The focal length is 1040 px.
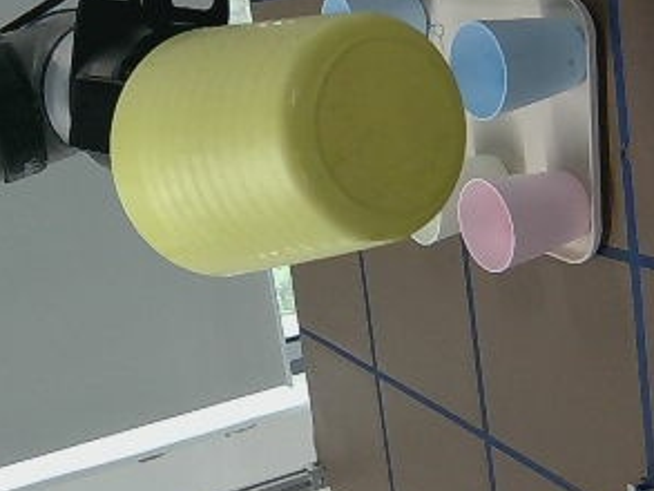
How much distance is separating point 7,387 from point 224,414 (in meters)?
0.57

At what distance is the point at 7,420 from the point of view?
2516 mm

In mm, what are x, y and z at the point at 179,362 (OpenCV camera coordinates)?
(-381, 304, 2679)

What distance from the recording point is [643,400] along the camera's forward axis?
0.86 metres

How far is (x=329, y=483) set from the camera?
5.109 feet

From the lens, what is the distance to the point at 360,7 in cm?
97.8

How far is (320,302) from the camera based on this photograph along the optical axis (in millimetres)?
1422

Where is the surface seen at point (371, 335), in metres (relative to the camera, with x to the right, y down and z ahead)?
(0.054, 0.111, 1.303)

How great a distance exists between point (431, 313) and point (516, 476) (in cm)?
18.8

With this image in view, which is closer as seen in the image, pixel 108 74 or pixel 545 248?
pixel 108 74

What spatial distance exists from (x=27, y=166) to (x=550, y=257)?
0.52 meters

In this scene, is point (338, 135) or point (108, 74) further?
point (108, 74)

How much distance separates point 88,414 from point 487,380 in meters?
1.73

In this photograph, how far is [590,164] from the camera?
0.84 metres

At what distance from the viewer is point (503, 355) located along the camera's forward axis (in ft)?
3.39

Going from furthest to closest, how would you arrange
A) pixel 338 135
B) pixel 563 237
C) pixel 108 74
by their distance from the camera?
pixel 563 237
pixel 108 74
pixel 338 135

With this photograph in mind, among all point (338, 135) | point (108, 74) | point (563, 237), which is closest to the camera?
point (338, 135)

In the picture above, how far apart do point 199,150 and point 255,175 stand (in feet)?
0.08

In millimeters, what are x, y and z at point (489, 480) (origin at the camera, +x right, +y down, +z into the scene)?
(168, 245, 1121)

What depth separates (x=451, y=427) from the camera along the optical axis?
116.3 centimetres

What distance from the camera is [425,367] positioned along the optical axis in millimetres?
1191

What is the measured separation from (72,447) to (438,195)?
243.9 centimetres

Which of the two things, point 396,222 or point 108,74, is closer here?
point 396,222
